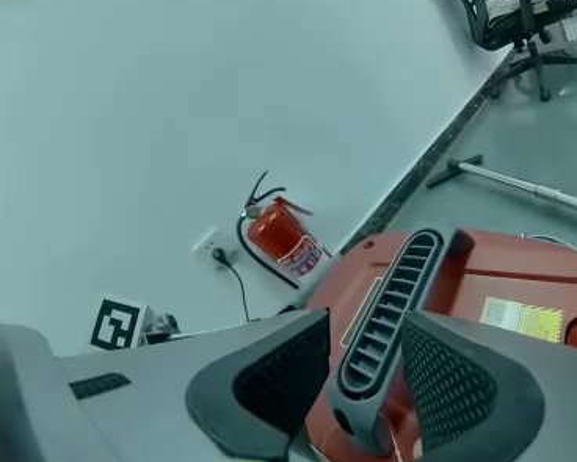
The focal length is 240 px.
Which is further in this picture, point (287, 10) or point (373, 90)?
point (373, 90)

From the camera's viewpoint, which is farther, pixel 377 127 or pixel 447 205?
pixel 377 127

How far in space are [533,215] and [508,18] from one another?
972 mm

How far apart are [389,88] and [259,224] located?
2.341ft

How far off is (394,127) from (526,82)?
1036mm

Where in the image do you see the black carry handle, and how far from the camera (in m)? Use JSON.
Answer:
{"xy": [388, 295], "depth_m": 0.121}

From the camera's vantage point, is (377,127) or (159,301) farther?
(377,127)

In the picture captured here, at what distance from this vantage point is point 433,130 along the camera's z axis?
0.867 metres

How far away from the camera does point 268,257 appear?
2.282ft

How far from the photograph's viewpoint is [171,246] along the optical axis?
2.197 feet

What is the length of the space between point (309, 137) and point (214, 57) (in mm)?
371

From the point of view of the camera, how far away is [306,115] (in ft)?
2.292

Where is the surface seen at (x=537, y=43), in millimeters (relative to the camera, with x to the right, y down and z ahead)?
(1283, -1028, 557)

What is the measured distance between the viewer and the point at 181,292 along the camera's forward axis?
69.8cm

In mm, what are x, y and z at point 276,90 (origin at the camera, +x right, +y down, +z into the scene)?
(-56, -418, 655)

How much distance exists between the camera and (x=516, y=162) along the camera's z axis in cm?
55.9

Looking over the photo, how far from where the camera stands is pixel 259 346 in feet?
0.271

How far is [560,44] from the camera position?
22.25 inches
